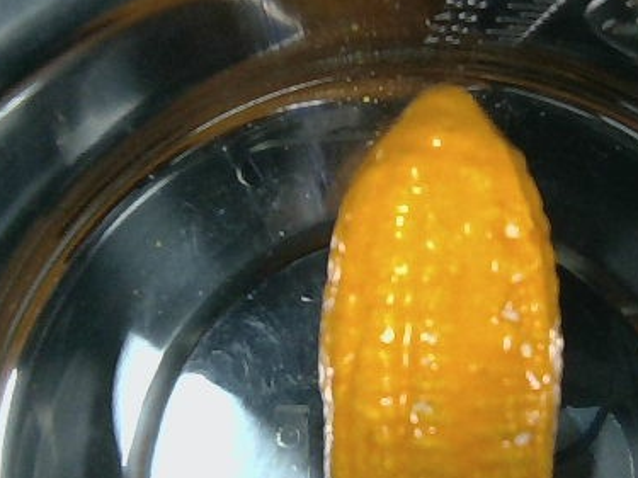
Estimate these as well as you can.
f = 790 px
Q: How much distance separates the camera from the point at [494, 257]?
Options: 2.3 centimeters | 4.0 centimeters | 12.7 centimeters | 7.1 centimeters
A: 12.7 centimeters
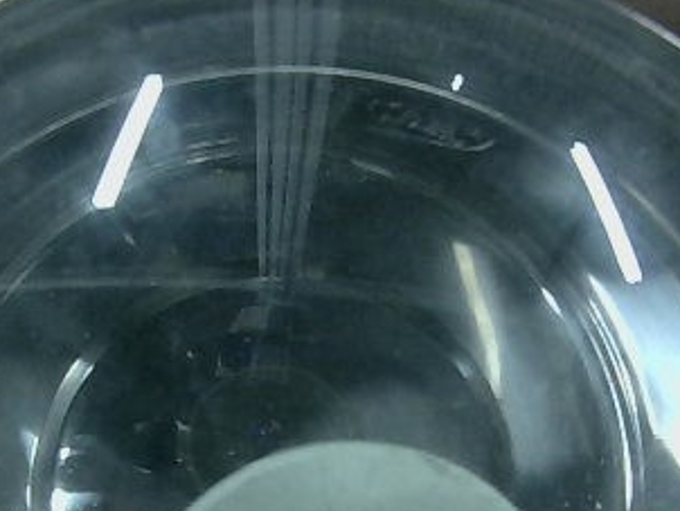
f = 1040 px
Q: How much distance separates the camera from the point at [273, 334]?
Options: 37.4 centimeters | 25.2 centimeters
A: 25.2 centimeters
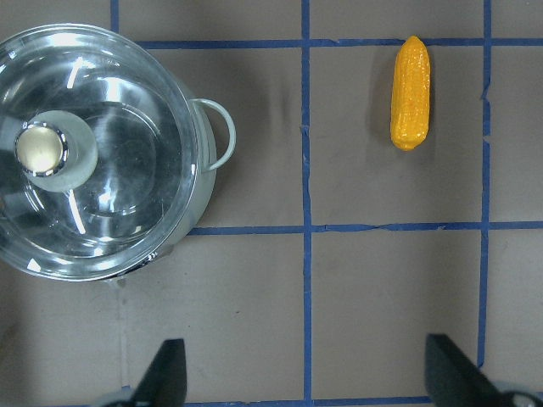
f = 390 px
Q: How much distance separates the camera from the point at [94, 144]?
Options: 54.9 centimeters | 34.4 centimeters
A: 34.4 centimeters
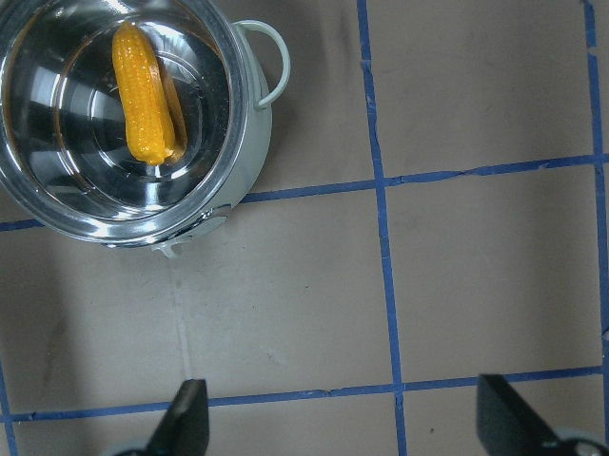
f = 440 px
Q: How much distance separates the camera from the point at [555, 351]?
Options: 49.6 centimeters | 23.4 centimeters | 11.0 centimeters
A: 49.6 centimeters
